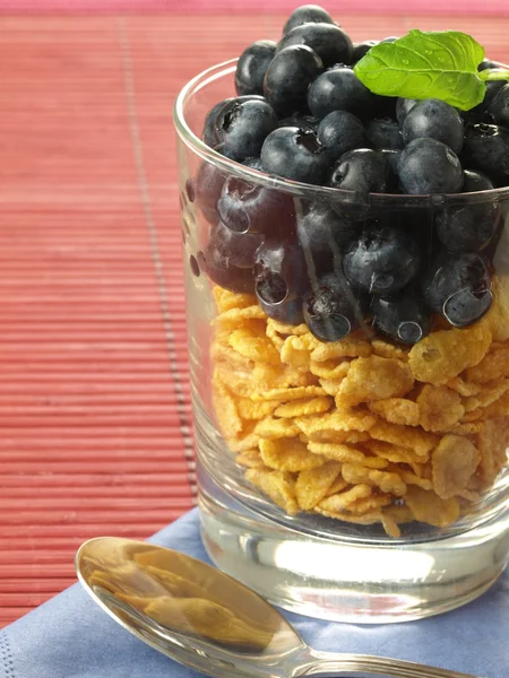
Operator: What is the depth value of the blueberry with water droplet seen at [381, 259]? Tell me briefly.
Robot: About 327 mm.
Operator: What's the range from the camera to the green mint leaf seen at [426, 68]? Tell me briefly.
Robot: Depth: 351 mm.
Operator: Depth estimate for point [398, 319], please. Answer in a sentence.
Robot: It's about 337 mm away.
